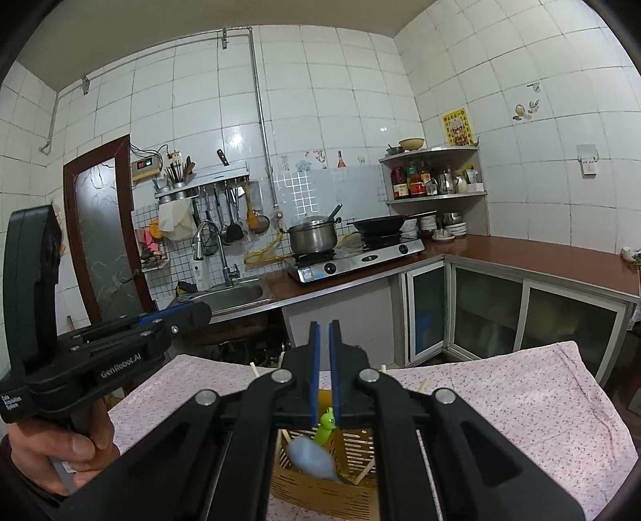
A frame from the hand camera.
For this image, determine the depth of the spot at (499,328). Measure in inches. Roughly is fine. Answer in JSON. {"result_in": 39}
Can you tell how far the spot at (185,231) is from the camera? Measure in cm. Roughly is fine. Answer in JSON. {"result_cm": 123}
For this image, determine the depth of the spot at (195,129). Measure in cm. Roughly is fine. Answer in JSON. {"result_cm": 125}
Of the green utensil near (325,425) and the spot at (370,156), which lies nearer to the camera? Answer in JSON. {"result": "green utensil near (325,425)"}
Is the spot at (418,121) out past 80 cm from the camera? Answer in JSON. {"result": true}
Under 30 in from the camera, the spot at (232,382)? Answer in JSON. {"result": true}
